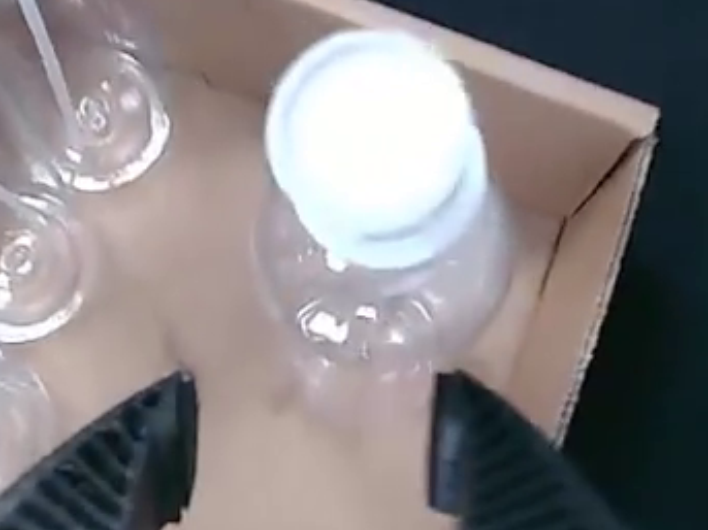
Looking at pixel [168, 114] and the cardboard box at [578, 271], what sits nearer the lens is the cardboard box at [578, 271].
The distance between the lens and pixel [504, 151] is 0.219 m.
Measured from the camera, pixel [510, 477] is 0.113 m away.
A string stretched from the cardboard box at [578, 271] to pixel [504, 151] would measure 0.034 m.
